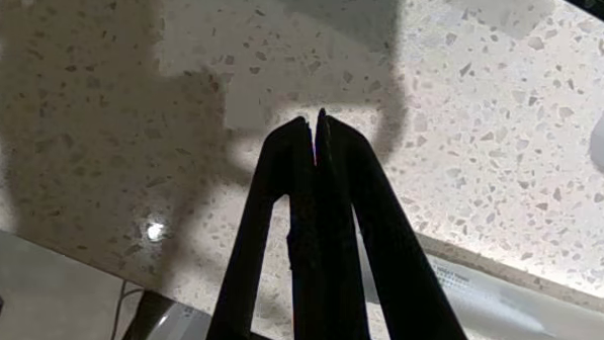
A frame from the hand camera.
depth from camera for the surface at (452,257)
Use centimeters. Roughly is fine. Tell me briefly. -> Somewhere near 27 centimetres.
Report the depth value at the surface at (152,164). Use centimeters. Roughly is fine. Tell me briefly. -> About 24 centimetres from the camera.
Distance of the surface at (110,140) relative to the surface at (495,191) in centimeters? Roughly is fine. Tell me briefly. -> Looks like 15 centimetres.
